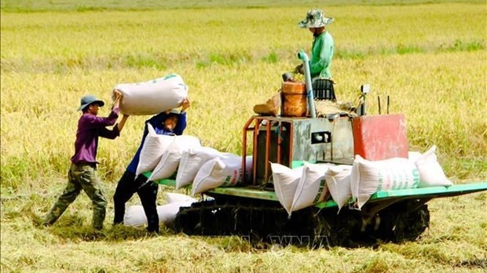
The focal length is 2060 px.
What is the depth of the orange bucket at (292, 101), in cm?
1746.9
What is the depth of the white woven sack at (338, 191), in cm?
1585.9
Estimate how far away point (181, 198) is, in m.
20.109
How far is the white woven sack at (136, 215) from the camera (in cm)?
1884.4
